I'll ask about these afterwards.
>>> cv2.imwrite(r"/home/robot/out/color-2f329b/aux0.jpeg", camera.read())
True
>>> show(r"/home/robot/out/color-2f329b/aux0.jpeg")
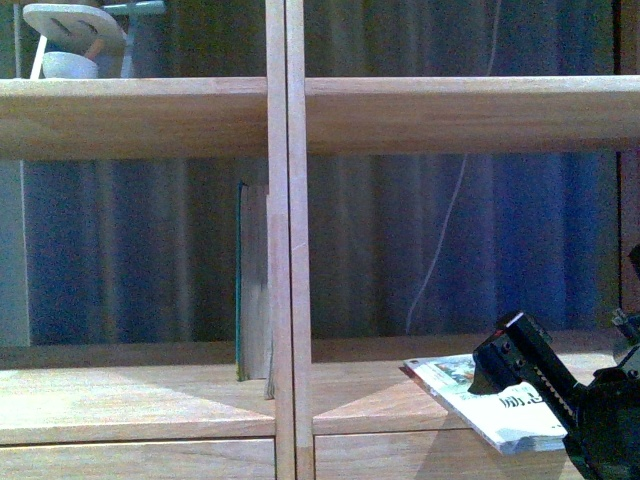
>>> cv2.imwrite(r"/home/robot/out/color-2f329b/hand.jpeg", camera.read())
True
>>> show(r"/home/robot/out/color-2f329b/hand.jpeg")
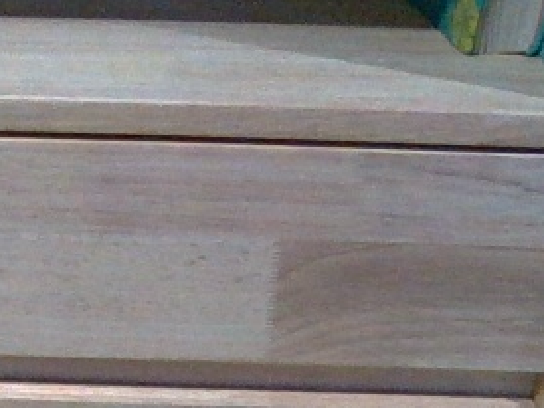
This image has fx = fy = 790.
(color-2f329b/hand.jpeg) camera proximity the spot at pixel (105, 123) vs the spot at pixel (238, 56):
the spot at pixel (105, 123)
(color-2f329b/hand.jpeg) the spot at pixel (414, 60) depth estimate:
48 centimetres
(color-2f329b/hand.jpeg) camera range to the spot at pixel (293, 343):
45 centimetres
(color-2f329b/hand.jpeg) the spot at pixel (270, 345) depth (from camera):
45 centimetres
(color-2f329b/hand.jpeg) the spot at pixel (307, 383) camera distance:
47 centimetres
